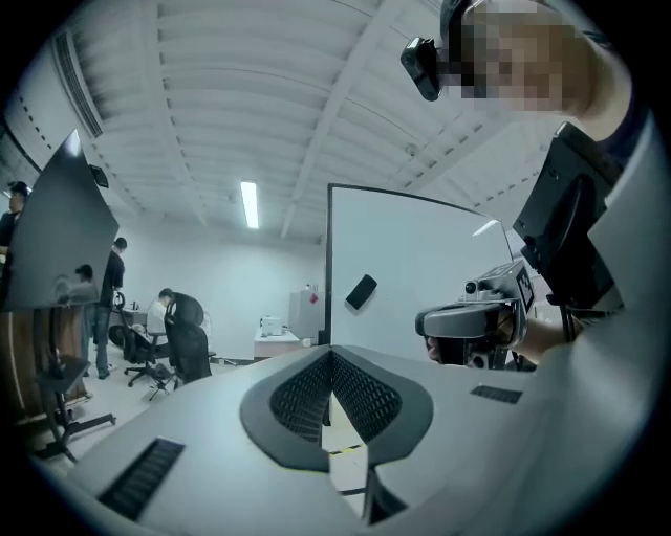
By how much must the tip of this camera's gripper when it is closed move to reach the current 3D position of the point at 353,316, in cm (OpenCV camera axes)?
(6.2, 11.6, 38.7)

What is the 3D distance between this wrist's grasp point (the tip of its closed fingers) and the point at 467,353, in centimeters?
19.4

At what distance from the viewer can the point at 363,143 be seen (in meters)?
1.571

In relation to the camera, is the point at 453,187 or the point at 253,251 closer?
the point at 453,187

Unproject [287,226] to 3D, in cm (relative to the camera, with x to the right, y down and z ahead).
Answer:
(-90.9, -78.4, 311.4)

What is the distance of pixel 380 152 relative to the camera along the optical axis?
1.665m

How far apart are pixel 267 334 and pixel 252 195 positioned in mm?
1947

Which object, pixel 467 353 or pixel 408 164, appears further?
pixel 408 164

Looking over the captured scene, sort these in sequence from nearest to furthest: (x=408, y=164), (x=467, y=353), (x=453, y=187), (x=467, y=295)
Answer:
1. (x=467, y=353)
2. (x=467, y=295)
3. (x=408, y=164)
4. (x=453, y=187)

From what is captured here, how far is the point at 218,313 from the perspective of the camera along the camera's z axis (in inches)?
105.32

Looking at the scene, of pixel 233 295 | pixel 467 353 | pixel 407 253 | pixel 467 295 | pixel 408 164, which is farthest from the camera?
pixel 233 295

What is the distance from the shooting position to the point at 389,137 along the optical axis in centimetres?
145.3

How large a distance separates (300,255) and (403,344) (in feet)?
11.212

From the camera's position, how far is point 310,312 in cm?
283.7

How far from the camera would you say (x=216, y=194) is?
7.547 ft

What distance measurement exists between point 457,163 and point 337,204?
2.112 m

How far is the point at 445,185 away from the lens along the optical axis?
6.801 feet

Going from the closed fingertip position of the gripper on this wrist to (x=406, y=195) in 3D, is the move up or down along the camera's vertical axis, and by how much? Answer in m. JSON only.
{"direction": "up", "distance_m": 0.387}

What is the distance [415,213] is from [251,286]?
327.5cm

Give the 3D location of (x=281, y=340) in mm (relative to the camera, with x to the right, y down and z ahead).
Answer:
(-662, 992, 1891)

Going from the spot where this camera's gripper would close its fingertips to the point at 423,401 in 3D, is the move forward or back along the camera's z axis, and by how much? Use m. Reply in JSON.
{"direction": "back", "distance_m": 0.062}

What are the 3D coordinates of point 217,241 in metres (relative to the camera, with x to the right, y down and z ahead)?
(-2.499, -0.515, 2.988)

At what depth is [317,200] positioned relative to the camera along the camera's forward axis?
264.6 centimetres

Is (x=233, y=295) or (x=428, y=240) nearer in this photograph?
(x=428, y=240)

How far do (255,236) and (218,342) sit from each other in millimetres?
2408

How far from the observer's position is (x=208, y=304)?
262.9 centimetres

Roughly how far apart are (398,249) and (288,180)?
2.187 meters
